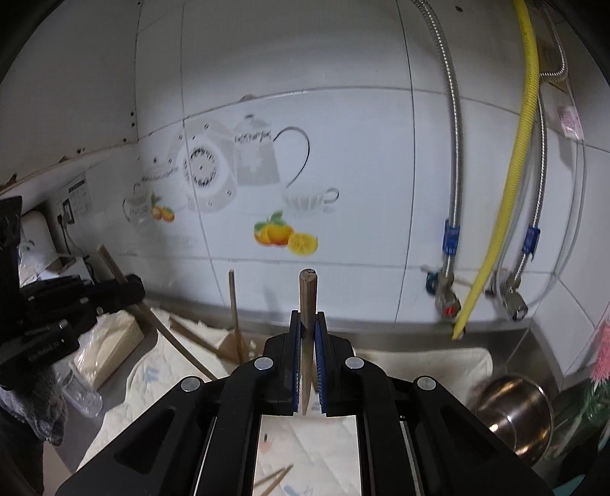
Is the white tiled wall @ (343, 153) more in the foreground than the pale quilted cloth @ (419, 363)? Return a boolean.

True

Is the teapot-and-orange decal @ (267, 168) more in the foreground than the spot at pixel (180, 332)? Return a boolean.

False

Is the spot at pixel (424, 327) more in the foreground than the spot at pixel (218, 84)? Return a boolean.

False

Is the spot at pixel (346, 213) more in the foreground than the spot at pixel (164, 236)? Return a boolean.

True

